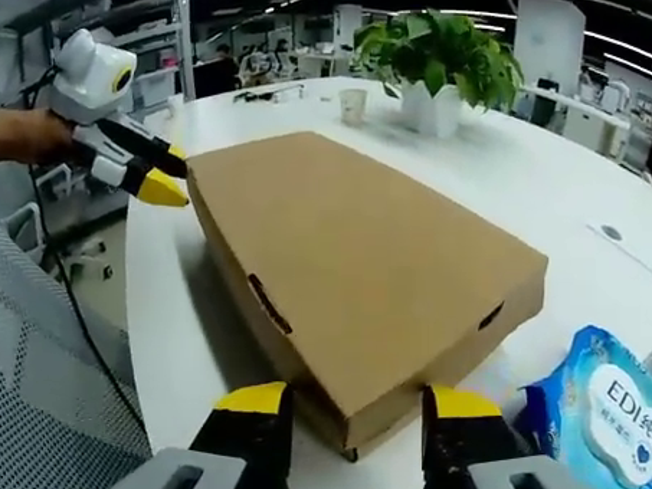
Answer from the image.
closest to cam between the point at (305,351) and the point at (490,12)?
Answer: point at (305,351)
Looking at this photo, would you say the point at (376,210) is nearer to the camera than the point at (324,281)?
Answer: No.
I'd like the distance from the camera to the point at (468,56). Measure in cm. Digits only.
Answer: 48
